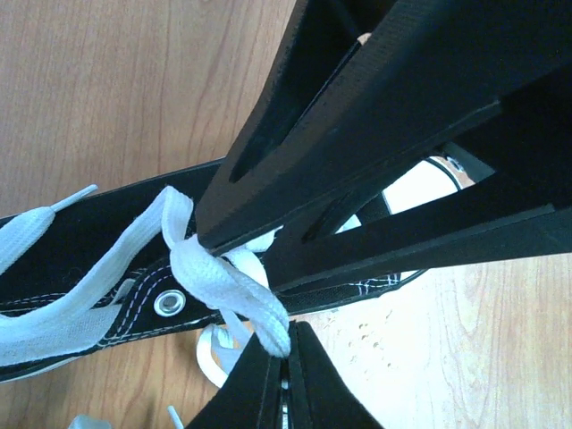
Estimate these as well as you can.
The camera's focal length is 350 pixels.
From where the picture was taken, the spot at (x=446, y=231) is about 72 millimetres away.
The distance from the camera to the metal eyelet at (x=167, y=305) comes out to 128 millimetres.
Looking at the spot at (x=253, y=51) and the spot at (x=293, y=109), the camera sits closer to the spot at (x=293, y=109).
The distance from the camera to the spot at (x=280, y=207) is 67 millimetres.
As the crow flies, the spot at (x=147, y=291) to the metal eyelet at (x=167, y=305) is 9 millimetres.
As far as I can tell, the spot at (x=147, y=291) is 127 millimetres from the camera.
